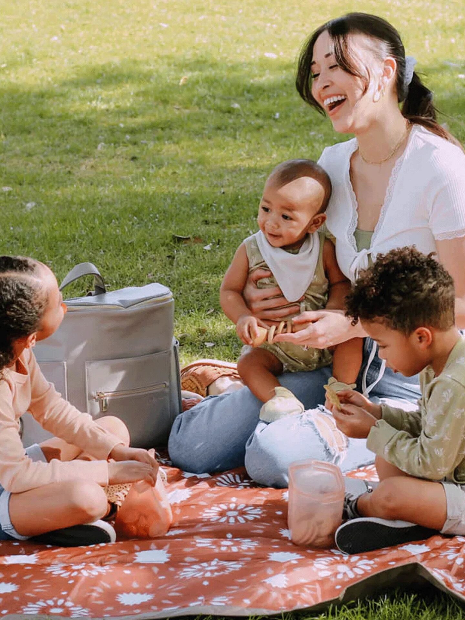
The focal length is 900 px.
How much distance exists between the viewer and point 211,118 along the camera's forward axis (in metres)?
9.19

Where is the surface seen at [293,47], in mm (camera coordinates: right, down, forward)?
(765, -3315, 11344)

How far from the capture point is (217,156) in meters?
8.19

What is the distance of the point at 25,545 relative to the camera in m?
2.74

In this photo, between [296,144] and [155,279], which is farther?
[296,144]

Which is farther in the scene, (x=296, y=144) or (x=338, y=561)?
(x=296, y=144)

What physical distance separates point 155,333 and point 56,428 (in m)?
0.68

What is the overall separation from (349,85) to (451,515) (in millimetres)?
1491

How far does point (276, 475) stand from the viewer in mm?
3139

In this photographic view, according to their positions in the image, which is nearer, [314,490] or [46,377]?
[314,490]

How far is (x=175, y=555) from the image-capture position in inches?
104

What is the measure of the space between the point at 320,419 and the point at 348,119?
3.47 feet

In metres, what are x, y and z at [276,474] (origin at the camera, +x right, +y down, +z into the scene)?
(0.15, 0.58, 3.13)

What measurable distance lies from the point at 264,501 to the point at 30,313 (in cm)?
105

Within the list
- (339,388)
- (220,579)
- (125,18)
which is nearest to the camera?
(220,579)

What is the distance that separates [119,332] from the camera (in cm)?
338

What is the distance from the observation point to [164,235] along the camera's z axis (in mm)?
6195

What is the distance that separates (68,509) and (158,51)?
9405 millimetres

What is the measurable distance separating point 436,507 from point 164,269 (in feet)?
11.2

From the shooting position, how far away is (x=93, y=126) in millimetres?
9039

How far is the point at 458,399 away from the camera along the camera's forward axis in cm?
249

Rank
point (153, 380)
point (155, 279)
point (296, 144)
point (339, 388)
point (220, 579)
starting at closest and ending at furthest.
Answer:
point (220, 579), point (339, 388), point (153, 380), point (155, 279), point (296, 144)

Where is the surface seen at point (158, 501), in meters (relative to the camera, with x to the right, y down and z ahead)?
(-0.23, 0.60, 2.83)
